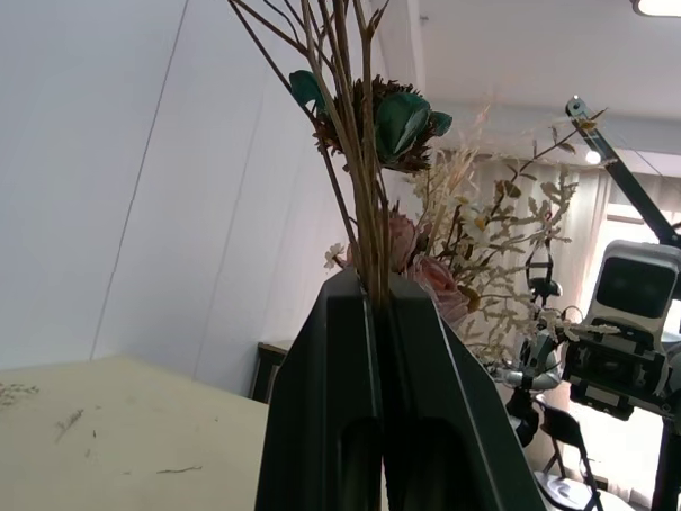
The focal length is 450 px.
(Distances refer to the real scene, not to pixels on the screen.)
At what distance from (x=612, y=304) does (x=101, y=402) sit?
0.60m

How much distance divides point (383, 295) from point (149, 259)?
2.869 ft

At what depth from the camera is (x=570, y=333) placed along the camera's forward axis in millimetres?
292

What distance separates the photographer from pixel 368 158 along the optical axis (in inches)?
3.64

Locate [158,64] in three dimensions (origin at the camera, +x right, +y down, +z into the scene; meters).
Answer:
(-0.326, -0.342, 0.783)

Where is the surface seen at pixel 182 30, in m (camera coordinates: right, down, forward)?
(-0.292, -0.417, 0.813)

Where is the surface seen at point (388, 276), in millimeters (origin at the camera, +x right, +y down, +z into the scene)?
(9, 4, 85)

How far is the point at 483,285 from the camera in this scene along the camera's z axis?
21.8 centimetres

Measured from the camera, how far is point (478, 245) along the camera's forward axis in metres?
0.21

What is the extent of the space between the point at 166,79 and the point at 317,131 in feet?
2.70

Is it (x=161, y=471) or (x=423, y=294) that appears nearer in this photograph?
(x=423, y=294)

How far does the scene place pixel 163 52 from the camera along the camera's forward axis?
2.580 ft

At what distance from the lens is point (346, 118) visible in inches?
3.73

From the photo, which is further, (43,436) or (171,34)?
(171,34)

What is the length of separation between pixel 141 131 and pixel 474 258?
743mm

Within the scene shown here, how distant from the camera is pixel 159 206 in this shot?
85.7cm

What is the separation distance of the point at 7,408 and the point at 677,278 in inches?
25.63

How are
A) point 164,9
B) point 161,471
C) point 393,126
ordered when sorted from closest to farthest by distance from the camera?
point 393,126 → point 161,471 → point 164,9

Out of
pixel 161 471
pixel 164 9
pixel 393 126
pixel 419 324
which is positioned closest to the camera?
pixel 419 324

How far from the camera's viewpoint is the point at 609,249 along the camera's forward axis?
0.31 metres

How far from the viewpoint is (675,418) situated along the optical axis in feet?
0.91

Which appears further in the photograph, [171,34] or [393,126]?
[171,34]
